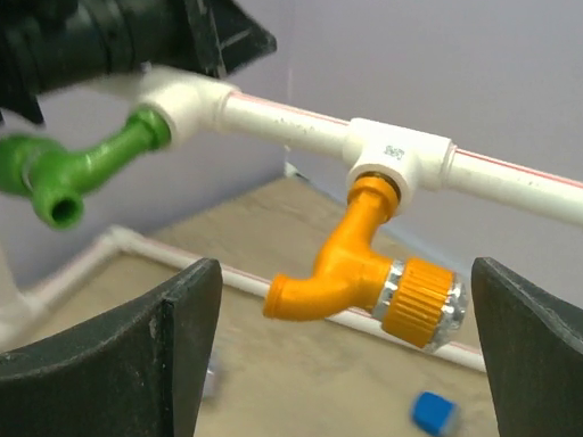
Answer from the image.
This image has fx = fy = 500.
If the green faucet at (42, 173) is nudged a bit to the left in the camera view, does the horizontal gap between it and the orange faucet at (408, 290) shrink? no
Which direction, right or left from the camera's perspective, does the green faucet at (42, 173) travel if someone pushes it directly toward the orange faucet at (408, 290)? right
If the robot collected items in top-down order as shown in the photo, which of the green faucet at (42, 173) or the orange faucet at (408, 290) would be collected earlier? the green faucet
